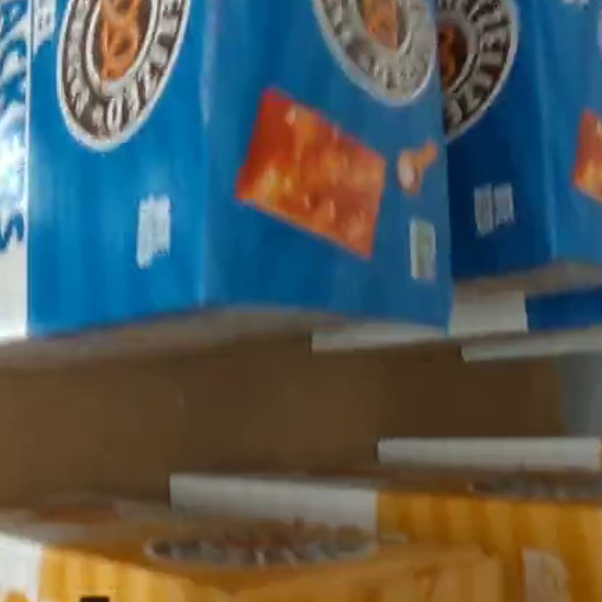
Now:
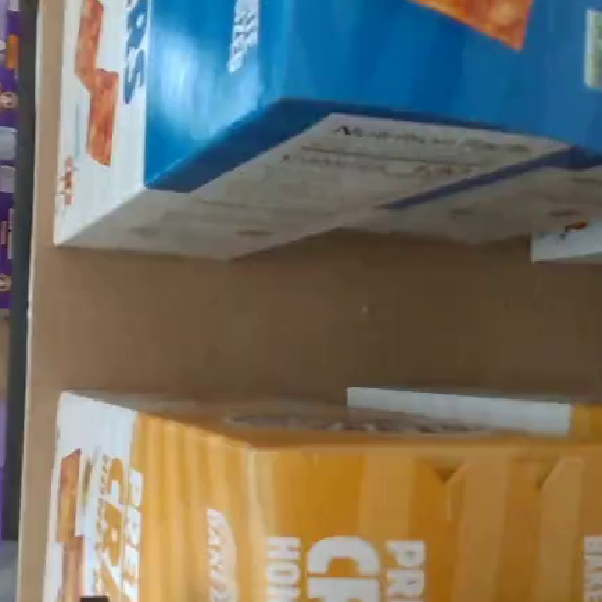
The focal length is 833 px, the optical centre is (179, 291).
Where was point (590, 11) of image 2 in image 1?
[412, 224]
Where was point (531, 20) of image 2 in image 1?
[375, 234]
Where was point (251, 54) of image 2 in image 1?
[163, 258]
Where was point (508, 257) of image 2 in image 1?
[291, 348]
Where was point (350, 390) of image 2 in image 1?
[172, 479]
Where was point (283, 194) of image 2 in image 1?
[153, 339]
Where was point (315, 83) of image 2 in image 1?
[229, 293]
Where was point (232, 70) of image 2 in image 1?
[141, 264]
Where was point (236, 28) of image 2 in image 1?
[142, 227]
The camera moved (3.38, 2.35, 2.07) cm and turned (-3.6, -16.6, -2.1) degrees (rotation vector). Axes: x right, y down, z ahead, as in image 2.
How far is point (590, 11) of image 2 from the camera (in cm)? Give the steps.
In image 1: (412, 224)
Lens distortion: small
Corrected for the turn = (412, 224) rotated by (3.6, 16.6, 2.1) degrees = (711, 172)
Disparity in y = 172 - 11 = 161 px
Pixels from centre = 172 - 291 = -119 px
Depth = (focal length * move down - pixels from centre * move ahead) / disparity = (833 * 2.35 - (-119) * 2.07) / 161 = (1957.55 - (-246.33)) / 161 = 2203.88 / 161 = 13.7 cm
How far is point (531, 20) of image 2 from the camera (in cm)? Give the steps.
In image 1: (375, 234)
Lens distortion: small
Corrected for the turn = (375, 234) rotated by (3.6, 16.6, 2.1) degrees = (663, 183)
Disparity in y = 183 - 20 = 163 px
Pixels from centre = 183 - 291 = -108 px
Depth = (focal length * move down - pixels from centre * move ahead) / disparity = (833 * 2.35 - (-108) * 2.07) / 163 = (1957.55 - (-223.56)) / 163 = 2181.11 / 163 = 13.4 cm
